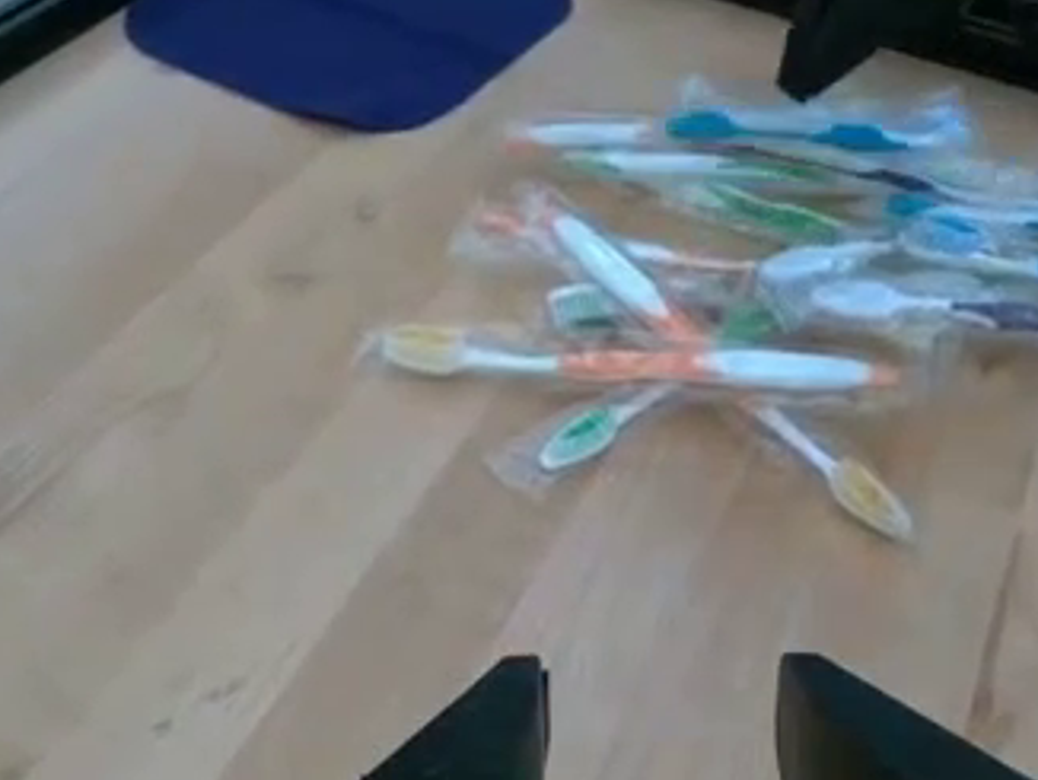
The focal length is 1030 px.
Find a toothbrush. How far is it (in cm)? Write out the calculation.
Location: (434, 351)
Opposite edges: (380, 347), (895, 373)
Apparent size = √((895 - 380)² + (373 - 347)²) = 516 px
Physical size ≈ 18.7 cm
Distance from the camera = focal length · physical size / apparent size = 1030 · 18.7 / 516 = 37.3 cm
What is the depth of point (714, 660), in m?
0.316
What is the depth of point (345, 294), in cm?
40.6
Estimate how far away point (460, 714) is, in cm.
8.9
